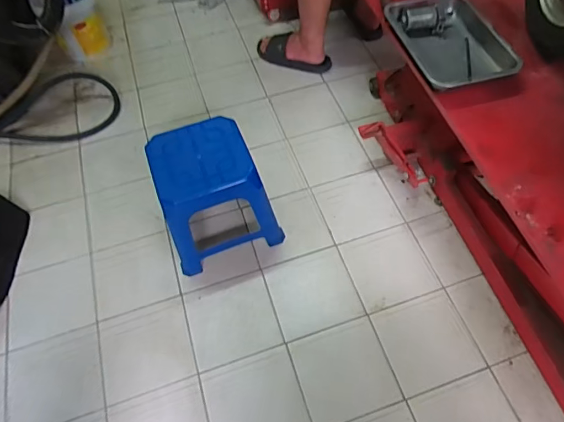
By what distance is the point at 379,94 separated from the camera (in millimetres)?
1348

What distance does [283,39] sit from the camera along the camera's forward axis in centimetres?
155.0

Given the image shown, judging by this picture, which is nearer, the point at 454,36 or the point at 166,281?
the point at 454,36

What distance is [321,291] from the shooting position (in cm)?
102.8

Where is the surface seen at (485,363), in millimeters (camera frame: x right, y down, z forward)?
(443, 331, 880)

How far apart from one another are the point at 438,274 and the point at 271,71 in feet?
3.03

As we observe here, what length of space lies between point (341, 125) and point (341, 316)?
2.076 feet

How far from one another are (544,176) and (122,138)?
116.2cm

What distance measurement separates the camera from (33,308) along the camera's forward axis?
3.395 feet

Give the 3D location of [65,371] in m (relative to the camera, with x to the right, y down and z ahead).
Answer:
(-0.486, 0.364, 0.984)

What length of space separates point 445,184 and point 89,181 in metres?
1.01

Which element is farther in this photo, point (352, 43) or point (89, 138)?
point (352, 43)

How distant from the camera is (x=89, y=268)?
115.7 cm

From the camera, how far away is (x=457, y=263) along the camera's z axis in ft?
3.37

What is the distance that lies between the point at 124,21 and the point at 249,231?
1132mm

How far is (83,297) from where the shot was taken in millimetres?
1106

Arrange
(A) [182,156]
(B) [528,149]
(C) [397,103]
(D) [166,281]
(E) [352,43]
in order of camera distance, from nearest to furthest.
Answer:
(B) [528,149] < (A) [182,156] < (D) [166,281] < (C) [397,103] < (E) [352,43]

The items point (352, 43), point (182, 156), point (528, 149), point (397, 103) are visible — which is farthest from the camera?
point (352, 43)

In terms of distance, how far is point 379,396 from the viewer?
872 mm

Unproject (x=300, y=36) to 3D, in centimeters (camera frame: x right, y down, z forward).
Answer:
(6.5, -57.8, 144.4)

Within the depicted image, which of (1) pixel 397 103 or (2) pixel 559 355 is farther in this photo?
(1) pixel 397 103

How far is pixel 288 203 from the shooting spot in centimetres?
120.0

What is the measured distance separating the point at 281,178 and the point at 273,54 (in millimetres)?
545
